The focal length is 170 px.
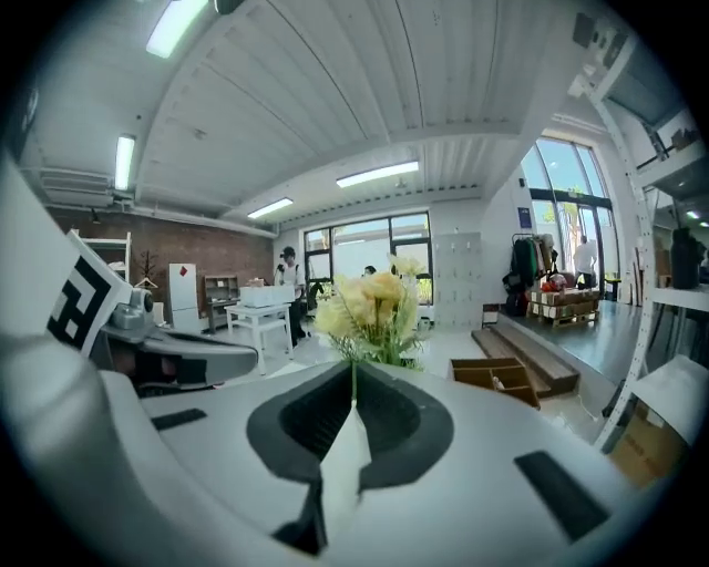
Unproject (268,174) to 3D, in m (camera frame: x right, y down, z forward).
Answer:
(-1.368, -1.732, 2.272)

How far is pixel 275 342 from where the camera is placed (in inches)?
103.97

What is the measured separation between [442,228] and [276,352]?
3810 mm

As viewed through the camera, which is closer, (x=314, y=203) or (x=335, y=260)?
(x=314, y=203)

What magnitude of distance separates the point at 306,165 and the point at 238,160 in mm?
1002

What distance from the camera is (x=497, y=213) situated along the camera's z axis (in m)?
2.626

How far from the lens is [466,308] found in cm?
260.8

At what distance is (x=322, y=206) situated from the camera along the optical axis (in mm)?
3827

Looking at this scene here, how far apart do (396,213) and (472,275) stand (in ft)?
7.065

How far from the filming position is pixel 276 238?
4.842 metres

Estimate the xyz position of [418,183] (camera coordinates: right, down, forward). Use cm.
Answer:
(125.7, -188.6, 283.2)

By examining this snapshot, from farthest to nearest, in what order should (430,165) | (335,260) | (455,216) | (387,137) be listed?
(335,260) → (455,216) → (430,165) → (387,137)

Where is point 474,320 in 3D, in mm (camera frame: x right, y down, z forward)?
(2171, 708, 2554)

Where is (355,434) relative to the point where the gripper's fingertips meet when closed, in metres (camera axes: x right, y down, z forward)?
(0.012, 0.295, 0.192)

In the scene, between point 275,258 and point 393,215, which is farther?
point 275,258

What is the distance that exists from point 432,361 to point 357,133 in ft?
9.773

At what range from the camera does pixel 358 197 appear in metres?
3.461

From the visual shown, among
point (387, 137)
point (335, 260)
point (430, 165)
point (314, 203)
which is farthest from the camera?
point (335, 260)

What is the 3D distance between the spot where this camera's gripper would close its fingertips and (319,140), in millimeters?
2483

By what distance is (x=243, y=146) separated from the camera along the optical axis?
1573mm

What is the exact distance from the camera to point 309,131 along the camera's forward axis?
61.16 inches

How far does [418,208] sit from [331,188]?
1924 millimetres

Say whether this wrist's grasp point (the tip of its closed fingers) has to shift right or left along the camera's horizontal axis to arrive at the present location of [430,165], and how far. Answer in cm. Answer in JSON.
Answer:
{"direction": "right", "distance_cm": 126.5}

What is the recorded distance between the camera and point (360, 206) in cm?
371.9

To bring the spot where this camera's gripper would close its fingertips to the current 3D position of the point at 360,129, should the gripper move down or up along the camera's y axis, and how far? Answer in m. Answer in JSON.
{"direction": "up", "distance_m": 1.858}

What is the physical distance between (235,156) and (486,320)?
4972 mm

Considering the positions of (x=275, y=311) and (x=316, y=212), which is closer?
(x=275, y=311)
